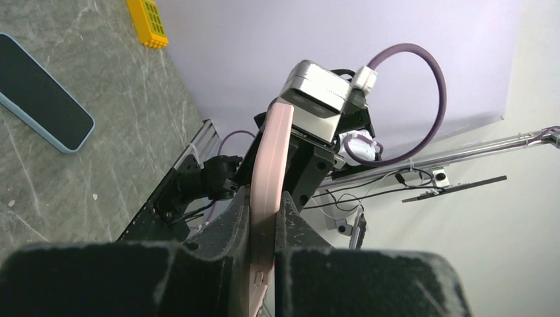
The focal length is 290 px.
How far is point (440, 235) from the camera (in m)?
1.24
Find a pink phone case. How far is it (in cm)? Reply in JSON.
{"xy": [269, 170], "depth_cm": 11.0}
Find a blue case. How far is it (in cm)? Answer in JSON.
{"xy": [45, 132], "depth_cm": 35.6}
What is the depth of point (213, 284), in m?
0.05
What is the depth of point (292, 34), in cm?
71.1
